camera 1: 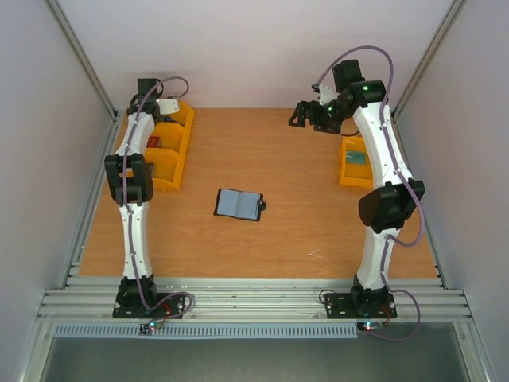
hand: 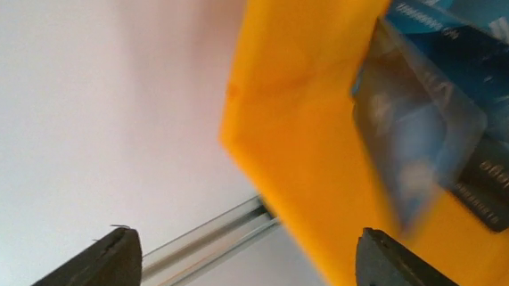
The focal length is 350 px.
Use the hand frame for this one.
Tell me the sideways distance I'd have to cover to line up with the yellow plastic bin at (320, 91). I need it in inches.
Around 1.4 inches to the right.

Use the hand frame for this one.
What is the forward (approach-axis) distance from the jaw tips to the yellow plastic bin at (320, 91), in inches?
The yellow plastic bin at (320, 91) is 3.6 inches ahead.

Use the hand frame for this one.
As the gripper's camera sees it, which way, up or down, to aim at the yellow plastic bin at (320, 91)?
Should be up.

